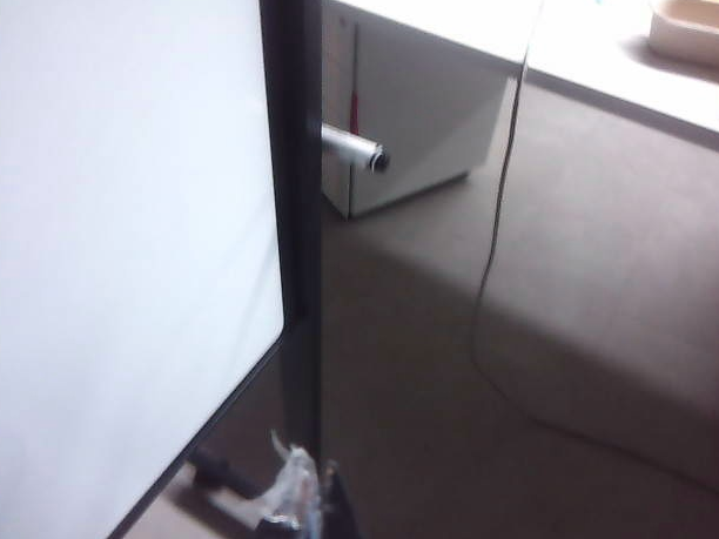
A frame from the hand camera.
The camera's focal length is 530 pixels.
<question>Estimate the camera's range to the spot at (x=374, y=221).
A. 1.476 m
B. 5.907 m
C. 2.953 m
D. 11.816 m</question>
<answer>A</answer>
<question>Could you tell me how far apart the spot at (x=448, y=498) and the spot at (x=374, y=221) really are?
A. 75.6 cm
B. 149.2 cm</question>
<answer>A</answer>
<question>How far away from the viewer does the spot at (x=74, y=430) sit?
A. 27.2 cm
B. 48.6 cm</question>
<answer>A</answer>
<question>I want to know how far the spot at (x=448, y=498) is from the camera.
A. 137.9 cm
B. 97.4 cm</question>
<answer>B</answer>
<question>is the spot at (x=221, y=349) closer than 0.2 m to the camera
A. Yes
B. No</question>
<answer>B</answer>
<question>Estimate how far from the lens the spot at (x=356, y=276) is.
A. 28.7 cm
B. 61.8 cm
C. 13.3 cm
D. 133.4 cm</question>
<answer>D</answer>
